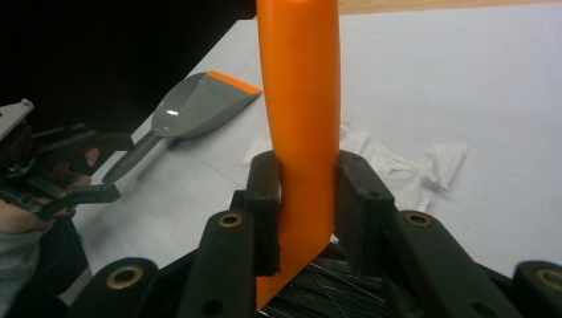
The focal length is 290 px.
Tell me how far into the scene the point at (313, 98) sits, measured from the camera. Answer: Depth: 8.8 centimetres.
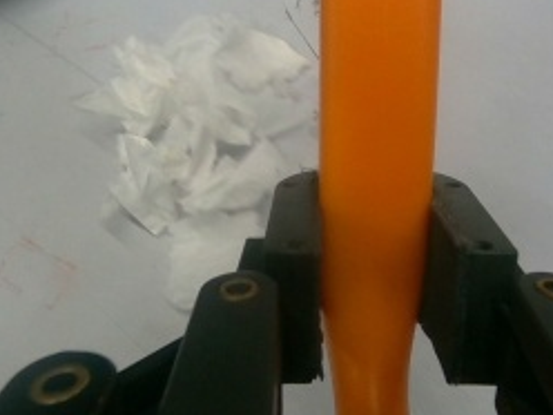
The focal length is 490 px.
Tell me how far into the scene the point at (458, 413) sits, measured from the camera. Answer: Depth: 18.8 centimetres.
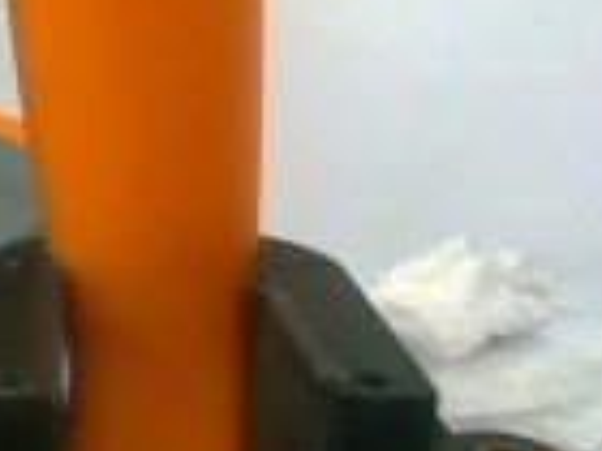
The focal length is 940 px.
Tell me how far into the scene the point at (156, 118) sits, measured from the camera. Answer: Depth: 8.9 centimetres.
